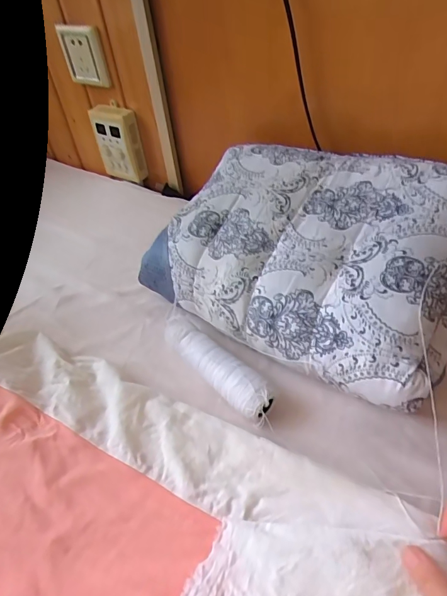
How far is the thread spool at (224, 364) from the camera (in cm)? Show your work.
Opposite edges: (170, 317), (266, 413)
Real size ≈ 14.7 cm
Size in the image = √((266 − 170)² + (413 − 317)²) = 136 px
Focal length ≈ 410 px
Depth = focal length × real size / size in the image = 410 × 14.7 / 136 = 44.3 cm
